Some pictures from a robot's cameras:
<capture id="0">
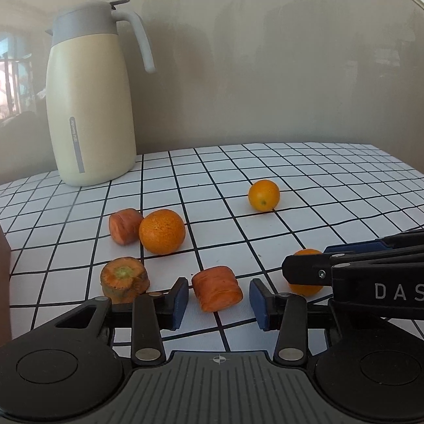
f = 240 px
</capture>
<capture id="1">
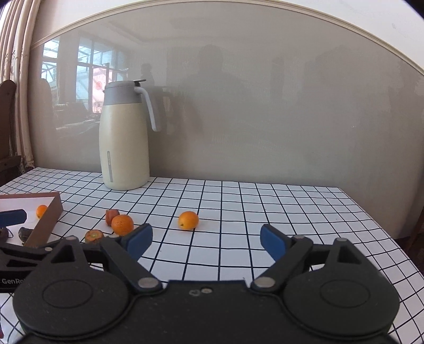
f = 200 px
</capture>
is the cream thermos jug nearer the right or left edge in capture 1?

left

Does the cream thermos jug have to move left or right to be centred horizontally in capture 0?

right

